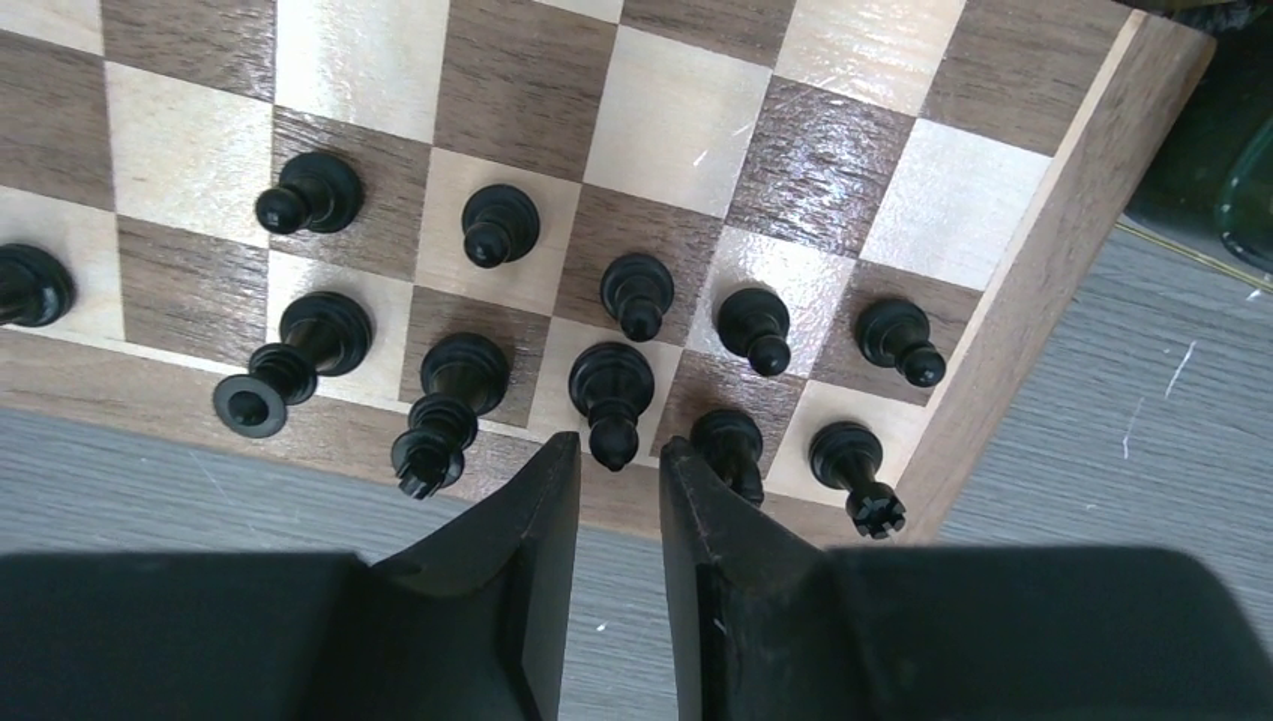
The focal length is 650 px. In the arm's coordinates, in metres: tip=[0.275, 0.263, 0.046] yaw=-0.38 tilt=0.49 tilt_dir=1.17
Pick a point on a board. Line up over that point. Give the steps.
Board: pixel (850, 153)
Where the gripper would land: (615, 447)
Gap right in the image ≈ 0.048 m
Gap up in the image ≈ 0.063 m
Image right, in the arm's axes = (cos(yaw), sin(yaw)) = (cos(-0.38), sin(-0.38)) = (0.929, -0.371)
Image up, in the arm's axes = (-sin(yaw), cos(yaw)) = (0.371, 0.929)
Move = gap right * image right + gap up * image up = 0.048 * (0.929, -0.371) + 0.063 * (0.371, 0.929) = (0.068, 0.041) m
New position = tip + move = (0.275, 0.263) + (0.068, 0.041) = (0.343, 0.304) m
Length of the move = sqrt(0.068^2 + 0.041^2) = 0.079 m
Lined up already (within 0.02 m)? 0.079 >= 0.02, so no
